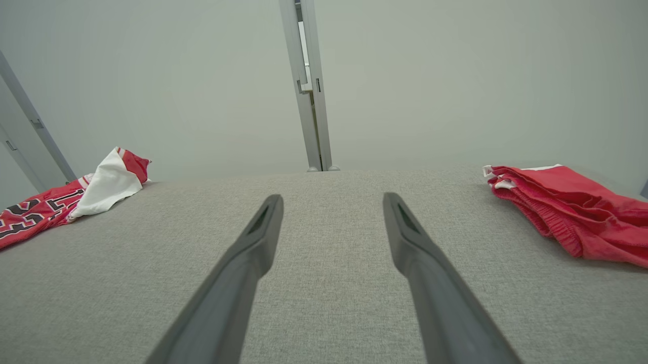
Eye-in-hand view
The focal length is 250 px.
Roughly how far is point 465,139 from point 157,257 in the actual scene (m)?
=> about 0.743 meters
Roughly how far is point 542,38 from the shorts at 567,202 in the actual scene (m)?
=> about 0.540 meters
Roughly how far is point 434,14 from point 171,247 in the actual scene (m)?
=> about 0.697 meters
Roughly how far is point 417,154 from point 300,72 in the actual scene (m)?
=> about 0.407 meters
What's the camera's distance to the shorts at 567,202 (m)?
=> about 0.239 meters
please estimate depth for point 542,38
Give it in m.
=> about 0.554 meters
Which object lies further away from the lens, point 171,247 or point 465,139?
=> point 465,139
What's the range from the camera to point 434,14 (m)?
=> about 0.566 meters
